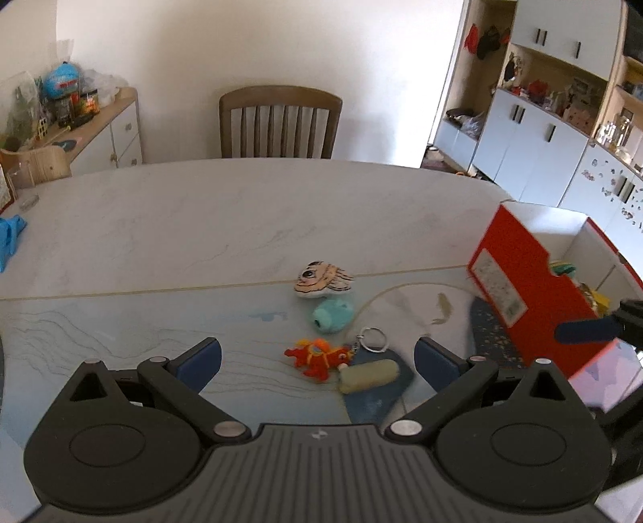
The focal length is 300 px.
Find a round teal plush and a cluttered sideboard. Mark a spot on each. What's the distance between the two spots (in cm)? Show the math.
Round teal plush: pixel (332, 315), depth ≈ 26.9 cm
Cluttered sideboard: pixel (101, 133), depth ≈ 57.4 cm
Gap in the image plane ≈ 70.4 cm
Depth gap = 57.4 - 26.9 = 30.5 cm
Distance = √(gap in the image plane² + depth gap²) = √(70.4² + 30.5²) = 76.7 cm
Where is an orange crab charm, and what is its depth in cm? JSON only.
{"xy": [318, 356], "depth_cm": 24.1}
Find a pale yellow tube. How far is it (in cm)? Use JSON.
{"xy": [369, 374], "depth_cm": 23.0}
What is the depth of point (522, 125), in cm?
175.8
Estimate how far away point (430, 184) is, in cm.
54.9
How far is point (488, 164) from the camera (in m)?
2.21
